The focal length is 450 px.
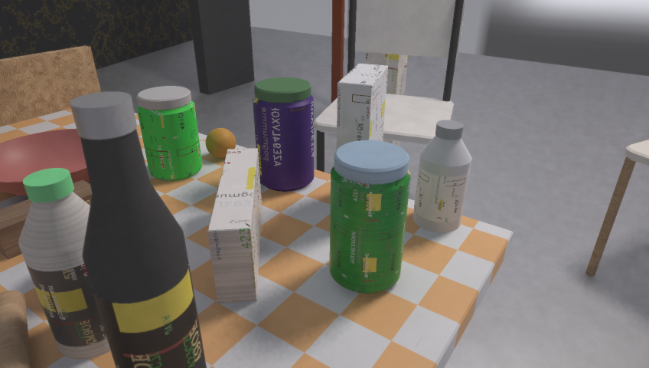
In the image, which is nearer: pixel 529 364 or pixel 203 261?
pixel 203 261

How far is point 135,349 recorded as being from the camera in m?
0.284

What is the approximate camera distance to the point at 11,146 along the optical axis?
66.8cm

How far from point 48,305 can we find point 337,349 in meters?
0.232

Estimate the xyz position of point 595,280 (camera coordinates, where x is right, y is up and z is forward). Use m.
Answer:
(0.899, -0.322, 1.483)

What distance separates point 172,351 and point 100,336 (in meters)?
0.112

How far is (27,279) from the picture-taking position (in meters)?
0.460

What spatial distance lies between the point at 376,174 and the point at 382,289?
12.6 centimetres

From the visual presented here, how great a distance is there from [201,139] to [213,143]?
0.109 meters

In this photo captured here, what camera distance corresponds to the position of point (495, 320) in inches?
52.13

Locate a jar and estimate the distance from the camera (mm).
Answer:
[169,133], 617 mm

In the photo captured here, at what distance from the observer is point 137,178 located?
0.253m

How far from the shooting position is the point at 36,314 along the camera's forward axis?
16.39 inches

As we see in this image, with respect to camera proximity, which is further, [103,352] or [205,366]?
[103,352]

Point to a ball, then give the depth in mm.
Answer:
[220,142], 699 mm

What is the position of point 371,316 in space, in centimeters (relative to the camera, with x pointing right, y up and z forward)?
(4.4, -12.3, 41.7)

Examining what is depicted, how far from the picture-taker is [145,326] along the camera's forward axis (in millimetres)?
277

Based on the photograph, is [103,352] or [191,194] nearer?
[103,352]

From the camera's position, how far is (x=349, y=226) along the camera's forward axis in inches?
16.03

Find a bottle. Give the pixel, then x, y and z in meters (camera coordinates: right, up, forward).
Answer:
(61,263), at (-0.193, -0.058, 0.327)
